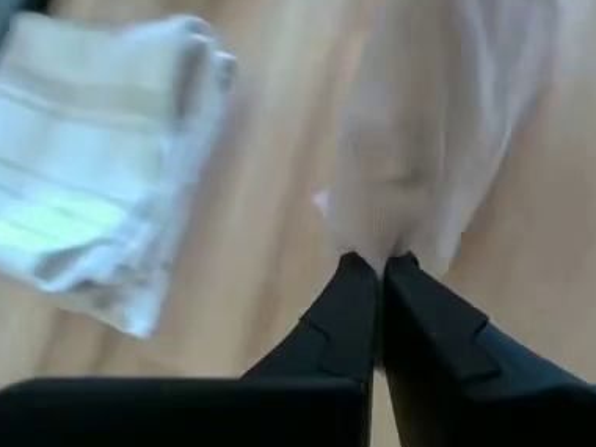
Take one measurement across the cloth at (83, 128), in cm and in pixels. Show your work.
Physical span ≈ 18.6 cm
Edges: (19, 279), (127, 27)
Apparent span = sqrt((127 - 19)^2 + (279 - 27)^2) = 274 px
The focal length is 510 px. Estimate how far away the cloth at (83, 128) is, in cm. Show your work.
Depth = focal length * physical span / apparent span = 510 * 18.6 / 274 = 34.6 cm
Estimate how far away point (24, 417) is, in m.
0.036
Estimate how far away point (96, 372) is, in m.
0.336
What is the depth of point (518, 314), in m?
0.254
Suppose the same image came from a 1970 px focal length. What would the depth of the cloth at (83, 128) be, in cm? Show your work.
Depth = focal length * physical span / apparent span = 1970 * 18.6 / 274 = 133.7 cm
